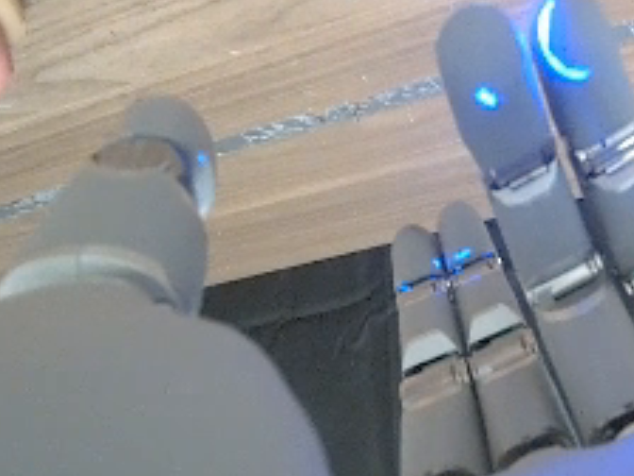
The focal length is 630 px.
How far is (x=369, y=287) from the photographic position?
0.653 m

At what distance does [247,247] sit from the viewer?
623 millimetres

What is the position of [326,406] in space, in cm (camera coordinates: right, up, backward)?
(1.3, -15.5, -64.7)

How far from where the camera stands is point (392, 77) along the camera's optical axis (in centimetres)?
36.2

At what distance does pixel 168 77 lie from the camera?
35.7 centimetres

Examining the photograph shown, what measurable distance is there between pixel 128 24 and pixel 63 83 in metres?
0.060

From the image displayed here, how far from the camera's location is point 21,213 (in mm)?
518

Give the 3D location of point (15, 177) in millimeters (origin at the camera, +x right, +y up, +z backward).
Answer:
(-168, 30, -459)

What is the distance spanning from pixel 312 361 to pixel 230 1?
41.9 centimetres

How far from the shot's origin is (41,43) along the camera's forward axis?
33.2 cm

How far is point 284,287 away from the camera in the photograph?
0.699 metres

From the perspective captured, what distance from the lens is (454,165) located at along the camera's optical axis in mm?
478

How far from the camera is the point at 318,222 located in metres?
0.576

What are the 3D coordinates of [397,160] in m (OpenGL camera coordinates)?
(0.060, 0.051, -0.464)
